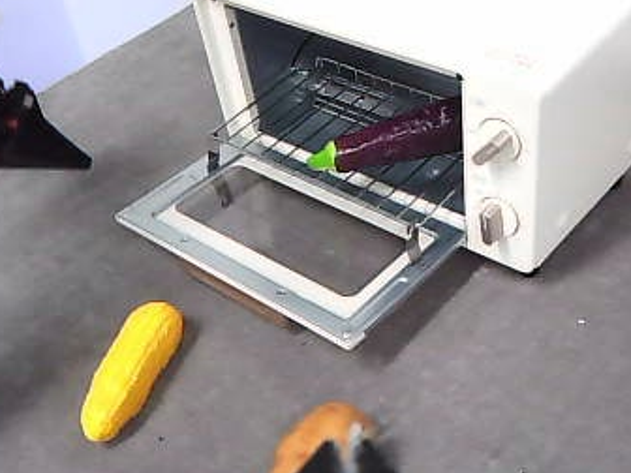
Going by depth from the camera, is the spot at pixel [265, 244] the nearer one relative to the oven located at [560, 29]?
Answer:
No
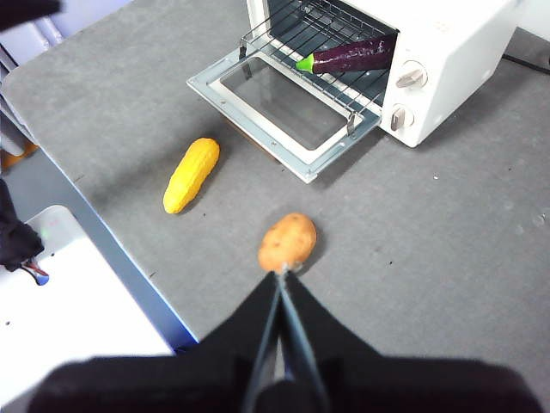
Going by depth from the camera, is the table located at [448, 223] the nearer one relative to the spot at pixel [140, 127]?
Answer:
Yes
